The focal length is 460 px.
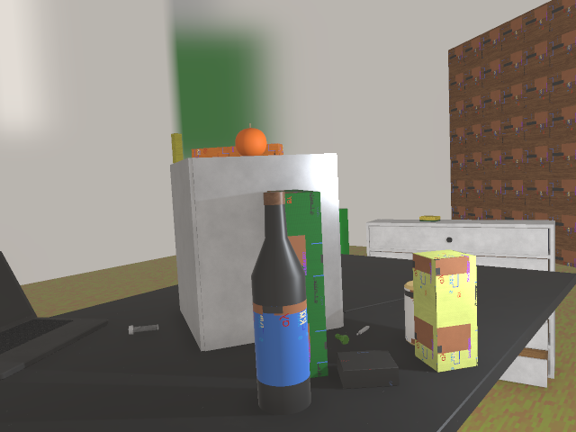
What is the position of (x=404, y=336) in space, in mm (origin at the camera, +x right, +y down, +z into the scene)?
(228, 235, 903)

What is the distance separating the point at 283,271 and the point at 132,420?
291mm

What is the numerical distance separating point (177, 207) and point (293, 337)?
1.755 feet

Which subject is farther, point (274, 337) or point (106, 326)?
point (106, 326)

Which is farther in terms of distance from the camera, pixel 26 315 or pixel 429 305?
pixel 26 315

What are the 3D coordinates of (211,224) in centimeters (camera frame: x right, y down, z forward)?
(-14.4, 1.6, 86.4)

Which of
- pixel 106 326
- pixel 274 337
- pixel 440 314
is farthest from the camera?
pixel 106 326

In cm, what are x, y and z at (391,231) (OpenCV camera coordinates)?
(53.8, 8.2, 241.0)

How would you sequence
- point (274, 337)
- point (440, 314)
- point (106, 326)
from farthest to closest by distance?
1. point (106, 326)
2. point (440, 314)
3. point (274, 337)

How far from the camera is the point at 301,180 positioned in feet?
3.02

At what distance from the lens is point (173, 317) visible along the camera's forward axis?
1.11 m

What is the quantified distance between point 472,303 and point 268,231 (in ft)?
1.18

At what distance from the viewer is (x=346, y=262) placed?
1.69m

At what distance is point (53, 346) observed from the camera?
0.91 metres

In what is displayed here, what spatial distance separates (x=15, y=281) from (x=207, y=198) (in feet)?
1.99

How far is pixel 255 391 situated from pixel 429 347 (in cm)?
29.0

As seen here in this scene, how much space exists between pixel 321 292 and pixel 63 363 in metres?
0.51

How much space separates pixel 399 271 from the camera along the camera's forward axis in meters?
1.49

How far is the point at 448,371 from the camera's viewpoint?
0.74 m

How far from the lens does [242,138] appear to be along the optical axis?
0.92m

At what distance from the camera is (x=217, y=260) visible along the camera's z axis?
0.87m

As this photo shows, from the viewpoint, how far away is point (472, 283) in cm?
73.6
